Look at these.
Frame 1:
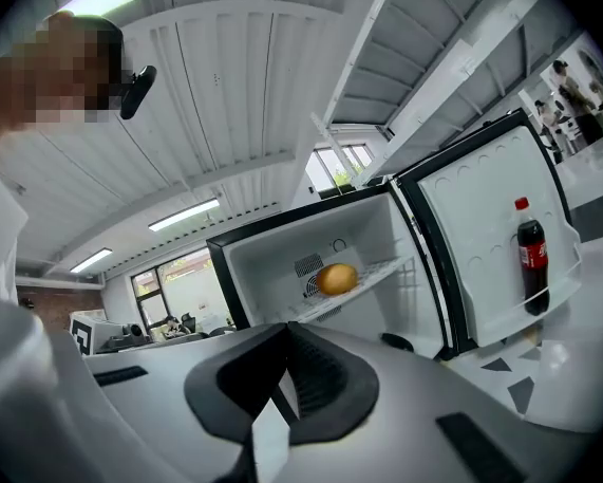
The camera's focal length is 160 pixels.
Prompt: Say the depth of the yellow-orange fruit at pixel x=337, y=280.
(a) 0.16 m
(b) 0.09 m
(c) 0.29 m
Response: (c)

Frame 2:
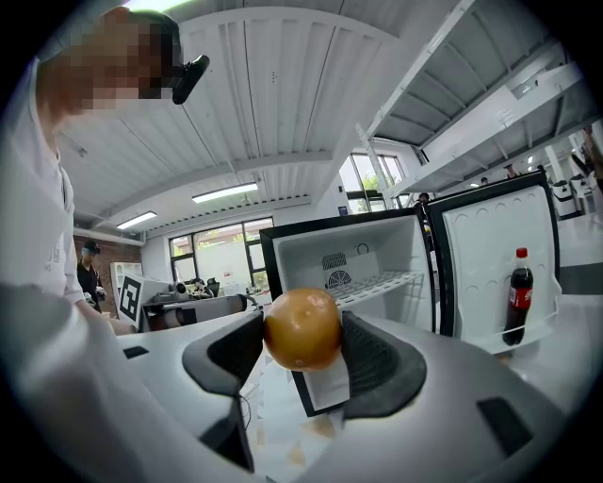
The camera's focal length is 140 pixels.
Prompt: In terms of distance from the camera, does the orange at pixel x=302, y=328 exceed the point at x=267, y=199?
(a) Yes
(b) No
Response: (b)

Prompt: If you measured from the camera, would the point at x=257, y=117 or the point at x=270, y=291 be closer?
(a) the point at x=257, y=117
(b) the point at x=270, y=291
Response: (b)

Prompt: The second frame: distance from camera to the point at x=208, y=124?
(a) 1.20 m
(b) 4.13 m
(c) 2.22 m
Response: (a)

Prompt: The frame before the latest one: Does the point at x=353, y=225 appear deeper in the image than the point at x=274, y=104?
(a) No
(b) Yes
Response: (a)

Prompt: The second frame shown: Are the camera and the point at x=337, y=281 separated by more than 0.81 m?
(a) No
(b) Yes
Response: (a)

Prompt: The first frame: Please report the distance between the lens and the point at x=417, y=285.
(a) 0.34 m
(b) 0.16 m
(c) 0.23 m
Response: (a)

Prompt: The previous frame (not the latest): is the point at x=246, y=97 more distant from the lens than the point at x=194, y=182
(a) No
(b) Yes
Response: (a)

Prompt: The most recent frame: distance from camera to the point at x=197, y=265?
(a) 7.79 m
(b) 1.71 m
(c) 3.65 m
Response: (c)

